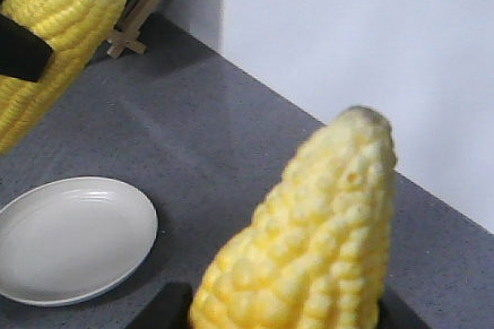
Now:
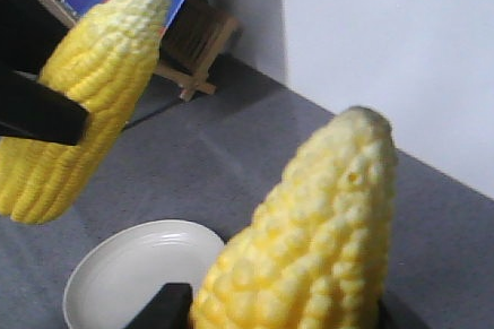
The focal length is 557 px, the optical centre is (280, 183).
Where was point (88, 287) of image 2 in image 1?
[4, 239]
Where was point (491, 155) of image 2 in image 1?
[407, 136]
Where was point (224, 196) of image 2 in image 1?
[150, 157]
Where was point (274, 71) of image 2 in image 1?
[207, 37]
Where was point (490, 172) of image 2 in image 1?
[405, 152]
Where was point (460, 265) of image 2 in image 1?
hidden
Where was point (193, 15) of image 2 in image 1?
out of view
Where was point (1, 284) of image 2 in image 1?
out of view
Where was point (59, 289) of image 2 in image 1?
out of view
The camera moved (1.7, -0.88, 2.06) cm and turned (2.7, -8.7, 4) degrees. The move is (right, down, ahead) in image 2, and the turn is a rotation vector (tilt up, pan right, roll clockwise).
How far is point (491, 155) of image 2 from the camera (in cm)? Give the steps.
Match in image 1: (407, 136)
Lens distortion: small
Without the rotation = (407, 136) rotated by (-2.7, 8.7, -4) degrees = (496, 149)
Parallax in y = 149 - 155 = -6 px, too small to triangulate
Depth by eye ≈ 69.5 cm
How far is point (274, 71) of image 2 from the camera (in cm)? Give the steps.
Match in image 1: (207, 37)
Lens distortion: small
Without the rotation = (207, 37) rotated by (-2.7, 8.7, -4) degrees = (283, 68)
Parallax in x = 283 - 274 = 9 px, too small to triangulate
Depth by eye ≈ 104.5 cm
